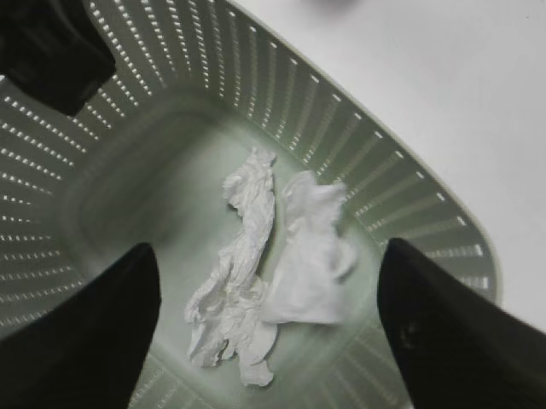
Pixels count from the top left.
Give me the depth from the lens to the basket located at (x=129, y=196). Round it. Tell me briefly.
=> Approximately 10 inches.
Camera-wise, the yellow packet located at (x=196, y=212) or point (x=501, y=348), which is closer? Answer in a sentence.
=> I can't tell, because I don't see any yellow packet.
